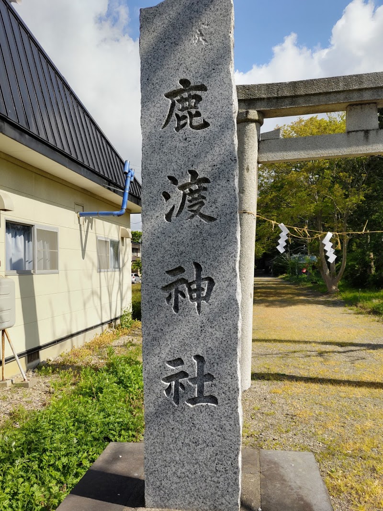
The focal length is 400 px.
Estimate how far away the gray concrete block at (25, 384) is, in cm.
620.3
